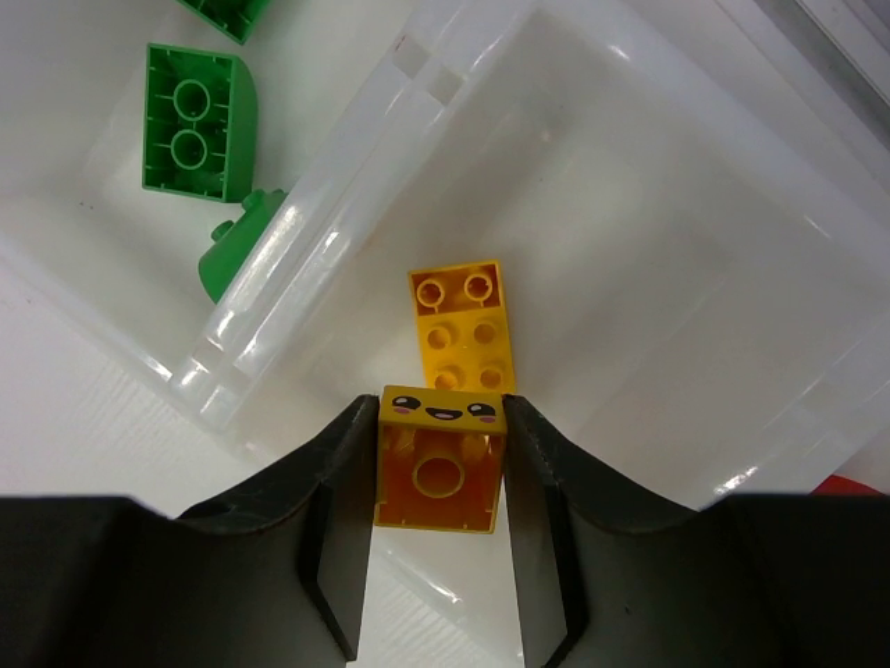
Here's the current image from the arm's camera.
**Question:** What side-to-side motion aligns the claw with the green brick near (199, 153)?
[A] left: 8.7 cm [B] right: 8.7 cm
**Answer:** [A]

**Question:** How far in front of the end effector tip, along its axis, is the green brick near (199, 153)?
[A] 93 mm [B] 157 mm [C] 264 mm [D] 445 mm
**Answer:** [A]

